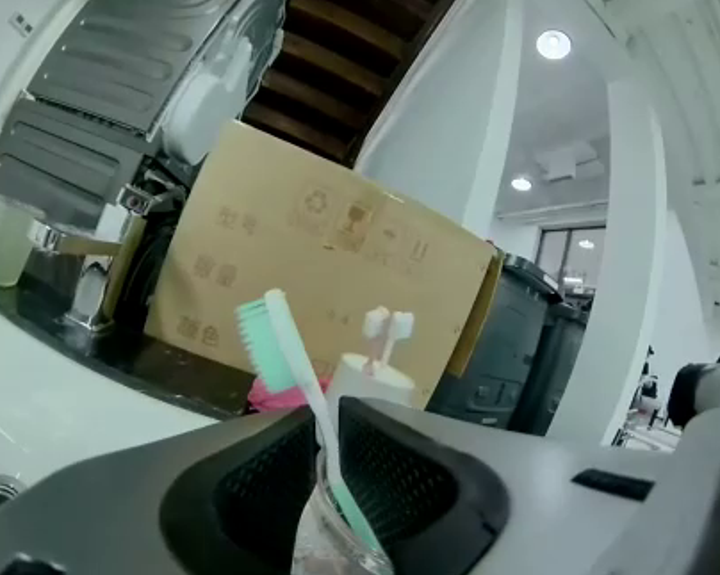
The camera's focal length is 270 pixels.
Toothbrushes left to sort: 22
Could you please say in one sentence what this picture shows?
A gripper is at a toothbrush with green bristles standing in a clear container, with a cardboard box, a faucet and a white cup of other brushes behind it.

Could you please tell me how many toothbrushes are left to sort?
22 toothbrushes

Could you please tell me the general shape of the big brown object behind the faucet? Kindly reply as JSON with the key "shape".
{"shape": "rectangular"}

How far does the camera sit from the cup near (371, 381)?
0.235 metres

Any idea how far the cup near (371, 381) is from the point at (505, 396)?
0.976 metres

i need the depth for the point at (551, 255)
6.214 metres

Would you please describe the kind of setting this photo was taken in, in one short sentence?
It is an indoor space with a sink area, white walls and ceiling lights.

